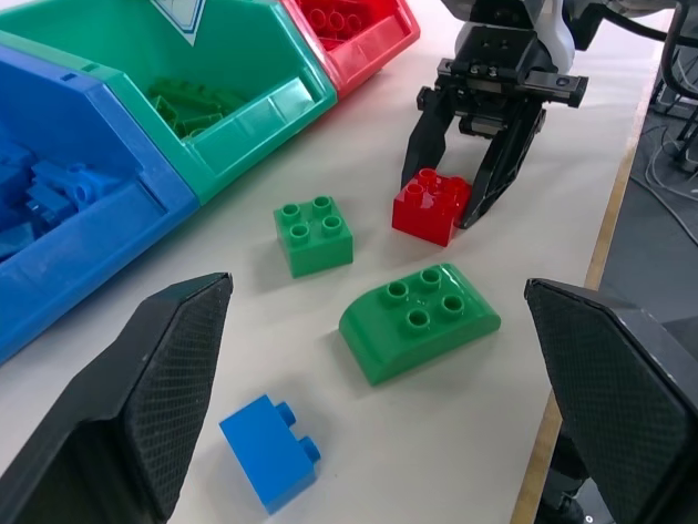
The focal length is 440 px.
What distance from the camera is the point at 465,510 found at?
5.19 inches

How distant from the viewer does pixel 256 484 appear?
0.430ft

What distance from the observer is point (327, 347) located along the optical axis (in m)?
0.178

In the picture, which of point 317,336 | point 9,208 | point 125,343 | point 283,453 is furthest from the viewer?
point 9,208

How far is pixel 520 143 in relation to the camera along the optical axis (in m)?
0.229

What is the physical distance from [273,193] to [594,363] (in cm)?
20.3

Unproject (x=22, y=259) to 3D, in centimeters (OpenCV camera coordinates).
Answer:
(-12.0, -0.1, 15.8)

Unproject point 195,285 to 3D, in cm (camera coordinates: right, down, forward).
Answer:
(-3.1, 0.5, 8.7)

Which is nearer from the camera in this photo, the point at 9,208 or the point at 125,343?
the point at 125,343

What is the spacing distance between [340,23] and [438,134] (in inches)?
5.73

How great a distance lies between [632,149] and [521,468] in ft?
0.709

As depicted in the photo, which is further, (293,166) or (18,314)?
(293,166)

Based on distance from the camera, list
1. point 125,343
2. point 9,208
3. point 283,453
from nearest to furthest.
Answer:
point 125,343 < point 283,453 < point 9,208

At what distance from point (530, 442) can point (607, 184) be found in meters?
0.161

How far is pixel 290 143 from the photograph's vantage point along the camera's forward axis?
28.4 cm

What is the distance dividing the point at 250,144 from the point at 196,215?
0.049 metres

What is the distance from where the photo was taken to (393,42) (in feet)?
1.065

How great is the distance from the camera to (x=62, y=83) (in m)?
0.189

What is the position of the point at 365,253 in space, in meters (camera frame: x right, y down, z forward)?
(0.008, -0.004, 0.215)

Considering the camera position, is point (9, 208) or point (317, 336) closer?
point (317, 336)

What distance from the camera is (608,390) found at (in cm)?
7.2

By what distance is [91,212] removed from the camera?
6.99 inches

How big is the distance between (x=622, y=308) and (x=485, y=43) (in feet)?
0.660
